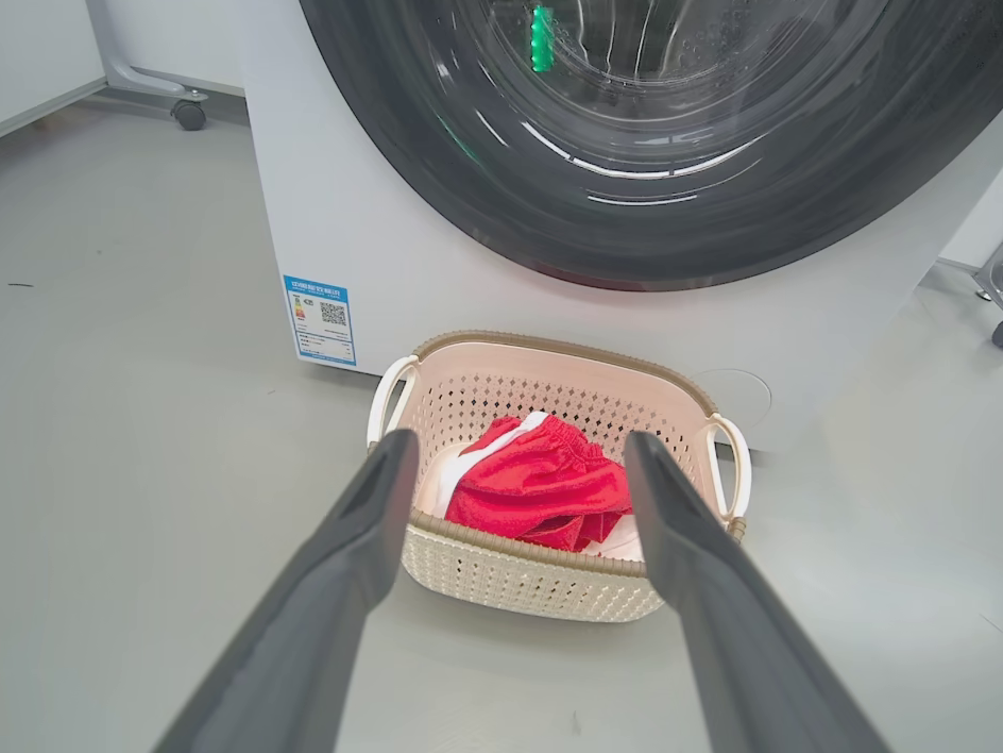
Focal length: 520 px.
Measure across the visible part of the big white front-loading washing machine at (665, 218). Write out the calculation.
Actual size ~ 56.2 cm
Endpoints: (269, 218), (963, 218)
Apparent size = 963 - 269 = 694 px
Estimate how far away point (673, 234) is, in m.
0.382
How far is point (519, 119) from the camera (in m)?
0.361
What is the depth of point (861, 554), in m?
0.596
